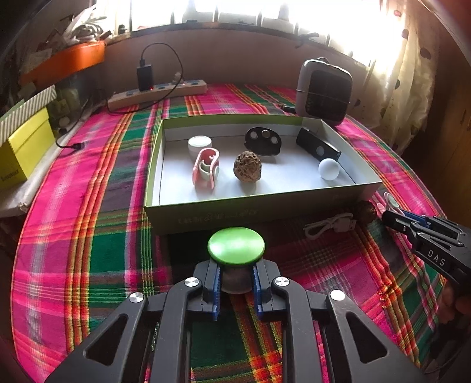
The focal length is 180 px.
Prompt: Which edge of the image, left or right, should be trimmed inward to remove the pink clip while keeping the white ball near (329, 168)?
[A] left [B] right
Response: [A] left

Prompt: If the image is split into two equal columns numbered 0 and 1 from the left, which holds the white ball, column 1 or column 0?
[A] column 0 [B] column 1
Response: [B] column 1

